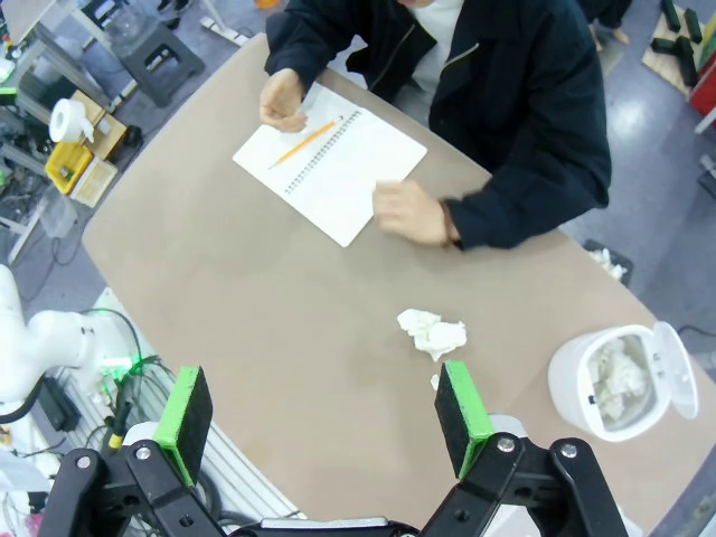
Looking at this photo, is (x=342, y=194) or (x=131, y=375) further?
(x=131, y=375)

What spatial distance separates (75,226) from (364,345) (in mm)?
2083

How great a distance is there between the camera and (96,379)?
2.402 ft

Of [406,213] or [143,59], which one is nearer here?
[406,213]

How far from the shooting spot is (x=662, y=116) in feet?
4.704

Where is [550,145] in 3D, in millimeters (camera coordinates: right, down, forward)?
(273, -188, 514)

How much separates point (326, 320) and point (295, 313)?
50 mm

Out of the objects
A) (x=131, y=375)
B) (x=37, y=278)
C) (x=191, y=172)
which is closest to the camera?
(x=191, y=172)

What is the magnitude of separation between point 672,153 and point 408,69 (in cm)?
152.4

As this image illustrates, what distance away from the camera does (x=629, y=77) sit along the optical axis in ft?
4.908

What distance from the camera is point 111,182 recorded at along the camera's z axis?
187.6 cm

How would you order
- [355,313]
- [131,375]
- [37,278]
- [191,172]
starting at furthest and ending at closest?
[37,278] → [131,375] → [191,172] → [355,313]

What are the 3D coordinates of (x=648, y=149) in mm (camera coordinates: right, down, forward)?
(1288, -575, 1425)

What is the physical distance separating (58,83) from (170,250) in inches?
79.17

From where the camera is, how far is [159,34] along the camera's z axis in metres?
1.563

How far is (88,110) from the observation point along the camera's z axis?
1612mm

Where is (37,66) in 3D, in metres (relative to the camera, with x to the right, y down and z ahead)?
(-1.874, -1.237, 1.591)

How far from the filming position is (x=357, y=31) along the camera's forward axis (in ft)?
2.291

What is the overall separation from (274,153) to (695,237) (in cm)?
171.7

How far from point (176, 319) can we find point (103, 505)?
636 millimetres

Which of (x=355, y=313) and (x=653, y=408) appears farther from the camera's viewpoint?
(x=355, y=313)

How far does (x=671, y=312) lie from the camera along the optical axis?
4.229 feet

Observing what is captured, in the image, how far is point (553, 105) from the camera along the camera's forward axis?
0.483 m
